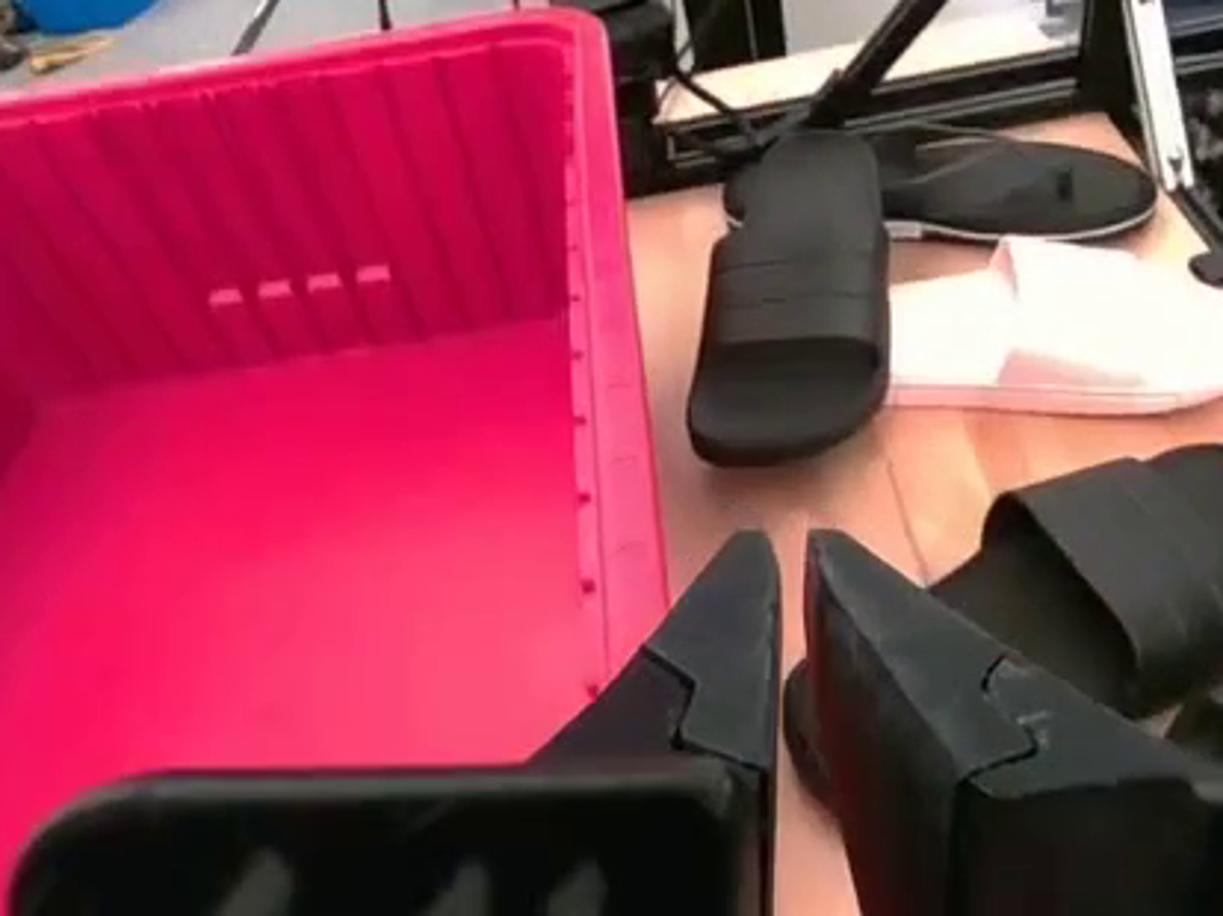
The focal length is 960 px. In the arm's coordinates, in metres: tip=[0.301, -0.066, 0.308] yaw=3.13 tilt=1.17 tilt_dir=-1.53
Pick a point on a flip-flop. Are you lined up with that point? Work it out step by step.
Flip-flop: at (793, 344)
Going straight down, the gripper lands: below the image
Offset right in the image ≈ 0.009 m
Offset up in the image ≈ 0.317 m
Image right, in the arm's axes = (cos(yaw), sin(yaw)) = (cos(3.13), sin(3.13)) = (-1.000, 0.012)
Image up, in the arm's axes = (-sin(yaw), cos(yaw)) = (-0.012, -1.000)
Move = offset right × image right + offset up × image up = 0.009 × (-1.000, 0.012) + 0.317 × (-0.012, -1.000) = (-0.013, -0.317) m
Goal = tip + move = (0.301, -0.066) + (-0.013, -0.317) = (0.288, -0.383) m
Distance to move = √((-0.013)² + (-0.317)²) = 0.317 m
Lined up (within 0.02 m)? 0.317 ≥ 0.02, so no
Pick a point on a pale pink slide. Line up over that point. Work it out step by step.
Pale pink slide: at (1076, 329)
Going straight down, the gripper lands: below the image
Offset right in the image ≈ 0.157 m
Offset up in the image ≈ 0.321 m
Image right, in the arm's axes = (cos(yaw), sin(yaw)) = (cos(3.13), sin(3.13)) = (-1.000, 0.012)
Image up, in the arm's axes = (-sin(yaw), cos(yaw)) = (-0.012, -1.000)
Move = offset right × image right + offset up × image up = 0.157 × (-1.000, 0.012) + 0.321 × (-0.012, -1.000) = (-0.161, -0.319) m
Goal = tip + move = (0.301, -0.066) + (-0.161, -0.319) = (0.140, -0.385) m
Distance to move = √((-0.161)² + (-0.319)²) = 0.357 m
Already lined up (within 0.02 m)? 0.357 ≥ 0.02, so no
